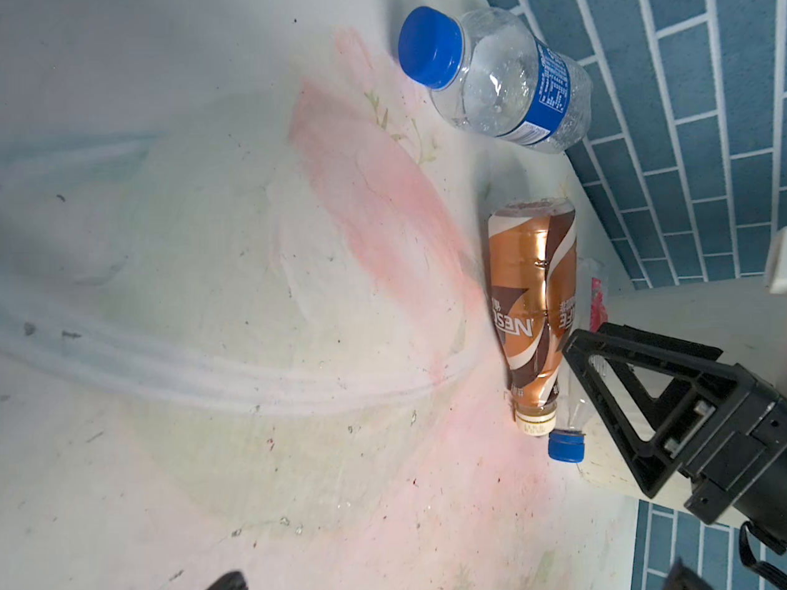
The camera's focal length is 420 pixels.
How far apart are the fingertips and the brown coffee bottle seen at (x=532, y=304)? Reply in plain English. The distance separating the brown coffee bottle seen at (x=532, y=304) from the fingertips is 0.20 metres.
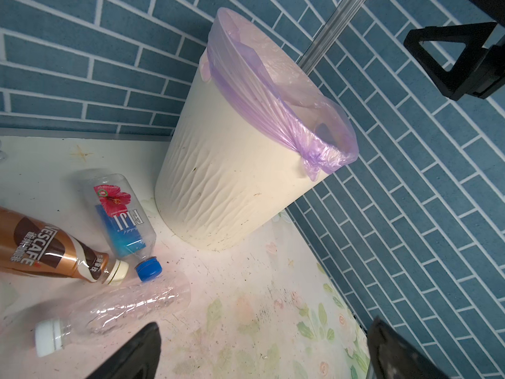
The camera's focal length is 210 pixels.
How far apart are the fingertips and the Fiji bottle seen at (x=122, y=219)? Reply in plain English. The distance separating the Fiji bottle seen at (x=122, y=219) from the fingertips is 0.30 metres.
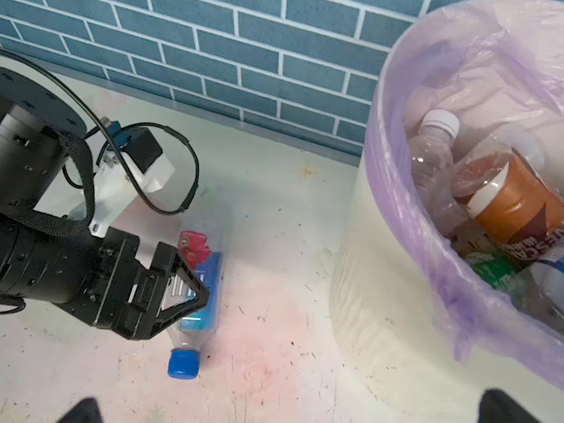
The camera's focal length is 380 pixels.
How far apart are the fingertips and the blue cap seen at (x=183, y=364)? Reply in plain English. The distance separating the blue cap seen at (x=183, y=364) from the fingertips is 0.32 metres.
